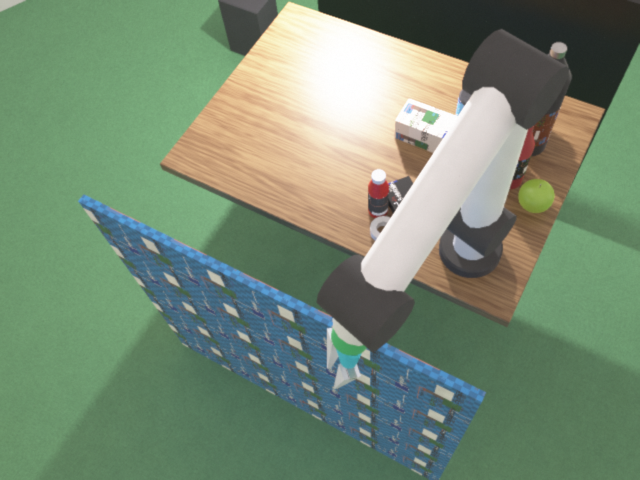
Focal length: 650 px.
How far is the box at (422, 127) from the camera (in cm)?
154.4
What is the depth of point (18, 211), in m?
2.548
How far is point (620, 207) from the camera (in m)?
2.371
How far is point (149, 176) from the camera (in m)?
2.587
